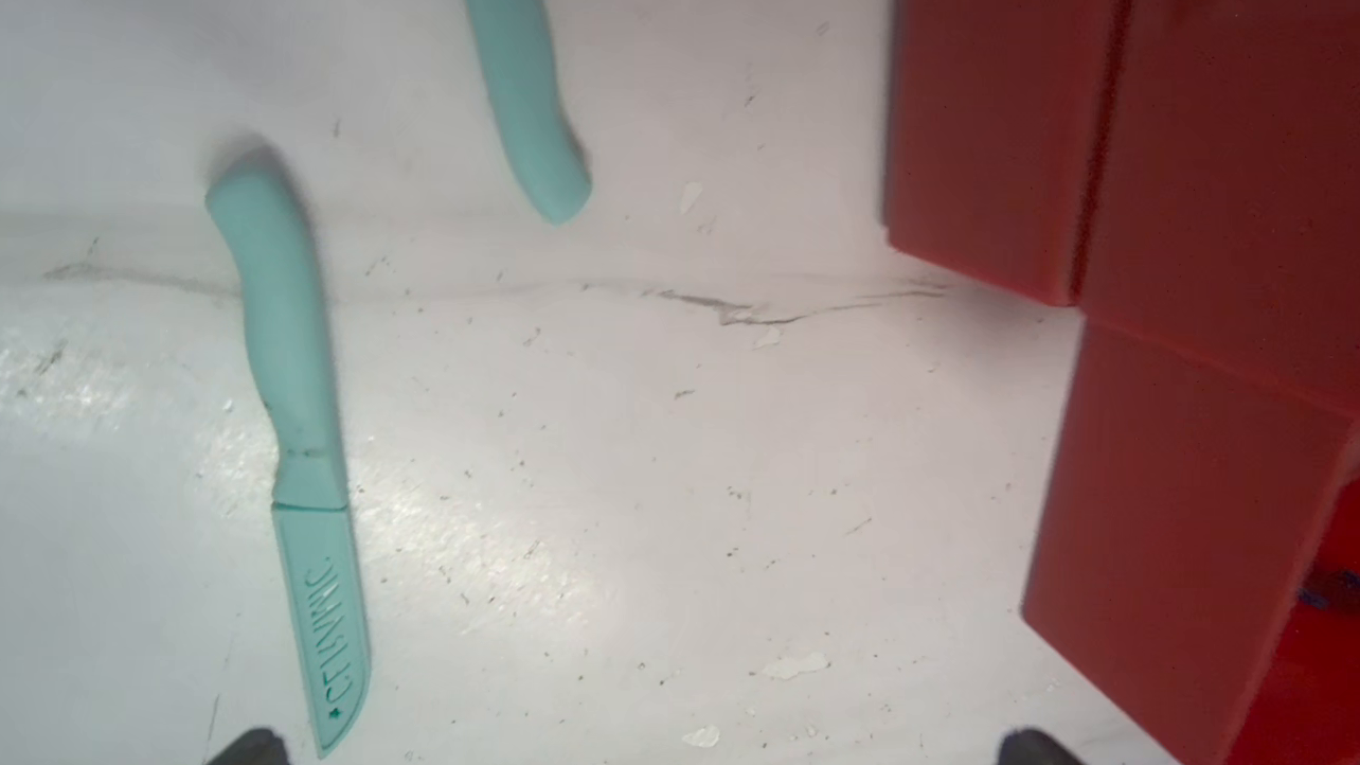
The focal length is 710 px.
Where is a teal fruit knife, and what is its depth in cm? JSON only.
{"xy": [255, 210], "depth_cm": 17.4}
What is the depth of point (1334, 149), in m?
0.121
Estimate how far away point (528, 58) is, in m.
0.181
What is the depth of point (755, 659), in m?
0.292
